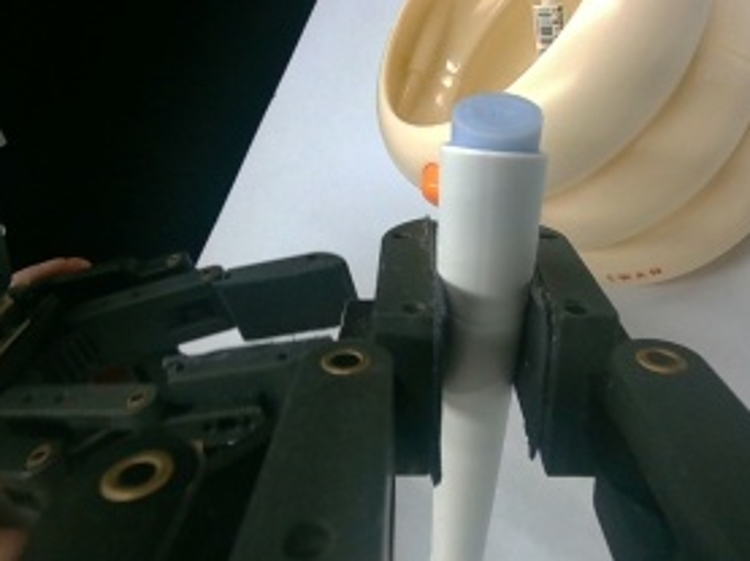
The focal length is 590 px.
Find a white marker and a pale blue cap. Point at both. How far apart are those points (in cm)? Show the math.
White marker: pixel (494, 161), depth ≈ 7.9 cm
Pale blue cap: pixel (496, 120), depth ≈ 8.0 cm
Gap across the image ≈ 0.6 cm
Depth gap = 8.0 - 7.9 = 0.1 cm
Straight-line distance = sqrt(gap across the image^2 + depth gap^2) = sqrt(0.6^2 + 0.1^2) = 0.6 cm
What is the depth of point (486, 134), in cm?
7.9
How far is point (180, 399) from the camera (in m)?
0.137
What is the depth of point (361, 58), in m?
0.430
